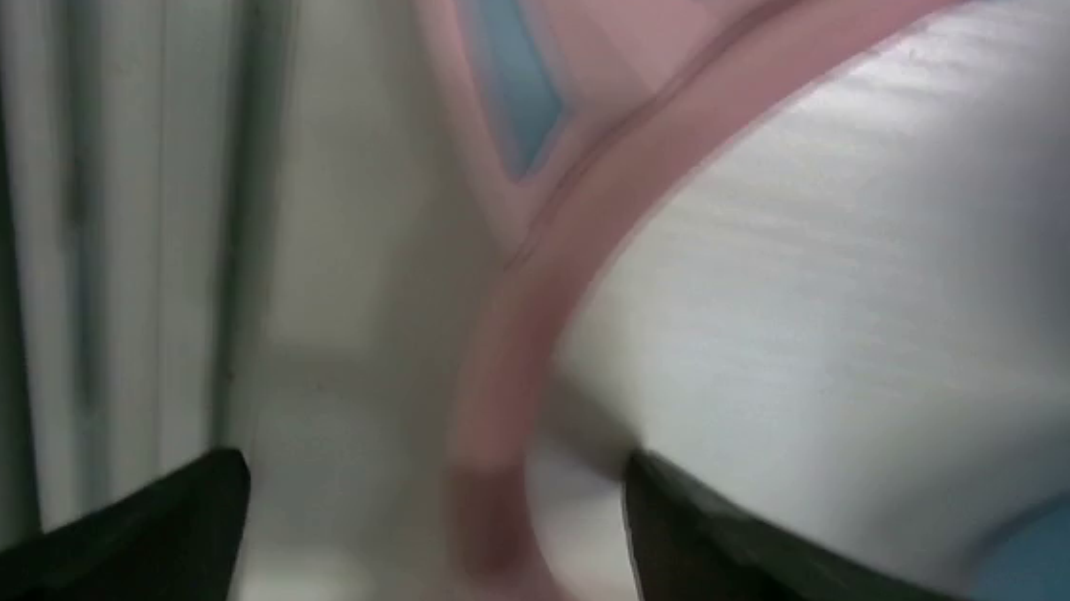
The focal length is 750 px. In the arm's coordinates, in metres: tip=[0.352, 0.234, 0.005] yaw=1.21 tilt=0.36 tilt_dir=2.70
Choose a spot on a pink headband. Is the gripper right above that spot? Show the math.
Pink headband: pixel (496, 431)
Spot straight below the gripper: (433, 459)
Offset right in the picture ≈ 0.012 m
Offset up in the picture ≈ 0.012 m
Picture right, in the arm's axes = (cos(yaw), sin(yaw)) = (cos(1.21), sin(1.21)) = (0.353, 0.936)
Picture up, in the arm's axes = (-sin(yaw), cos(yaw)) = (-0.936, 0.353)
Move = offset right × picture right + offset up × picture up = 0.012 × (0.353, 0.936) + 0.012 × (-0.936, 0.353) = (-0.007, 0.015) m
Goal = tip + move = (0.352, 0.234) + (-0.007, 0.015) = (0.345, 0.249) m
Distance to move = √((-0.007)² + 0.015²) = 0.017 m
Lined up (within 0.02 m)? 0.017 < 0.02, so yes
